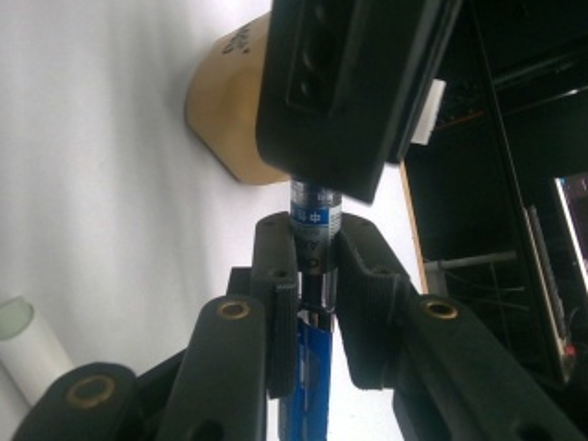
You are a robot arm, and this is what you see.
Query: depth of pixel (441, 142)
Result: Close to 2019 millimeters.
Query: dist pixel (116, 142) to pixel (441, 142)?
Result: My estimate is 2067 millimeters.
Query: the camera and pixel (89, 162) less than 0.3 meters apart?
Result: Yes.
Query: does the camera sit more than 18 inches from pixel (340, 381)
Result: No.
